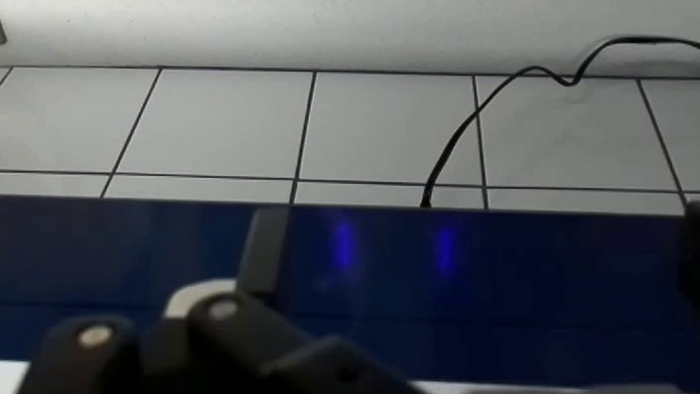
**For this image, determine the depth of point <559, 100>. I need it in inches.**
34.4 in

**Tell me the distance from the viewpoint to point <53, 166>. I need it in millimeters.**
805 mm

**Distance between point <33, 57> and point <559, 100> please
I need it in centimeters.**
67.5 cm

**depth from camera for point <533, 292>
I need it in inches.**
9.6 in

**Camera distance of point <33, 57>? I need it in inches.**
37.0 in

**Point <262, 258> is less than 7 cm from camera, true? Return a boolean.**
false

